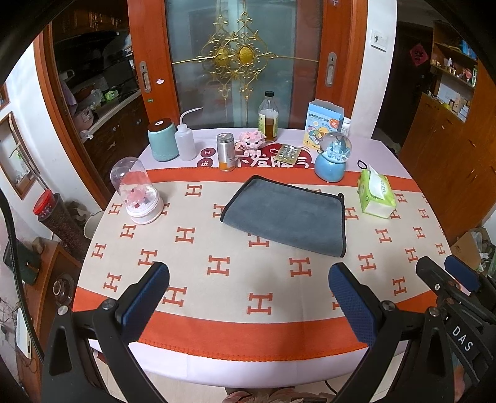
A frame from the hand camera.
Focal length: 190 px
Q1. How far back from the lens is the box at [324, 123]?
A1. ~0.580 meters

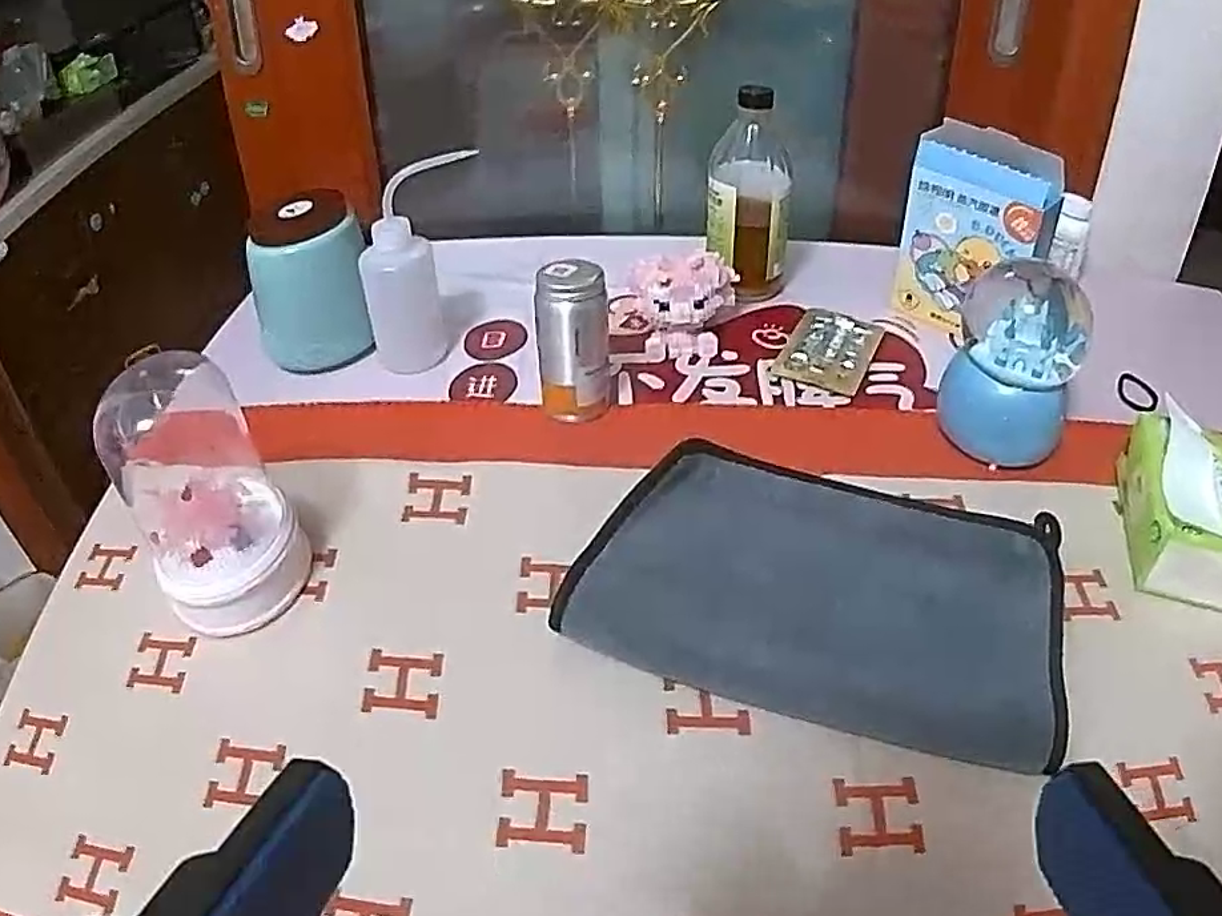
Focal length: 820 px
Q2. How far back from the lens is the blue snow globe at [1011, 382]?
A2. ~0.545 meters

